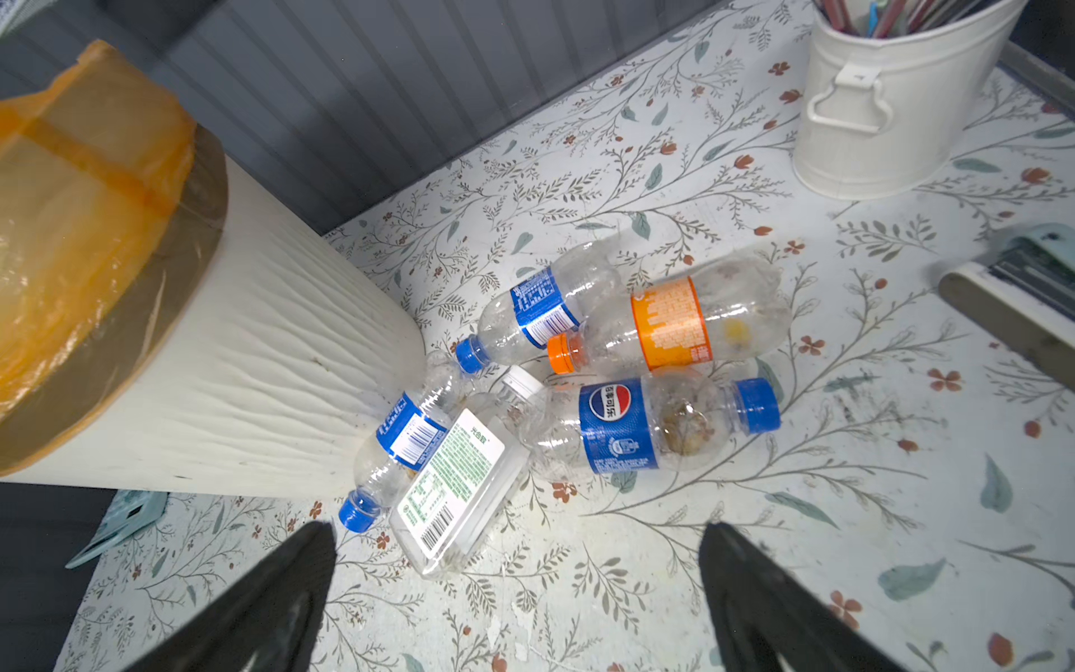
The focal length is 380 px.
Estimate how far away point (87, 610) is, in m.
0.513
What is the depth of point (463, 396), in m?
0.320
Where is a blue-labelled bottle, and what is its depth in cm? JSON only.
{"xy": [393, 453], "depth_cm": 30.8}
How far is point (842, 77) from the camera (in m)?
0.215
